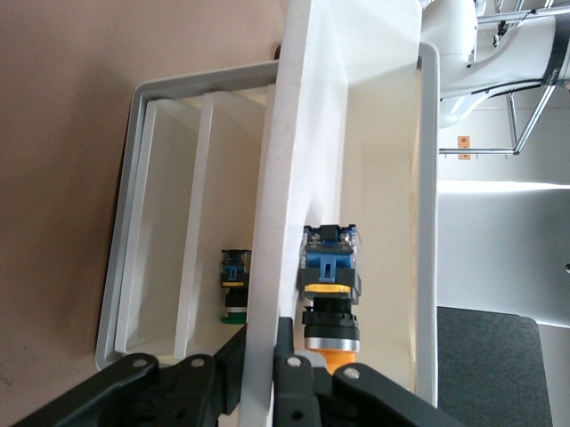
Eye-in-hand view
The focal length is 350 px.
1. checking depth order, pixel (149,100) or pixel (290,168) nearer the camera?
Pixel (290,168).
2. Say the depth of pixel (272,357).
12.8cm.
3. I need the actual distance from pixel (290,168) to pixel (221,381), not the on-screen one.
7.6cm.
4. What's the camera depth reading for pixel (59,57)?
27.5cm.
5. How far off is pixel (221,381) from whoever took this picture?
11.0cm.
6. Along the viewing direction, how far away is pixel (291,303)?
15.3cm.
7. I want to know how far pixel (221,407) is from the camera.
8.9cm.
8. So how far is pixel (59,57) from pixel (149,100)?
8.8cm.
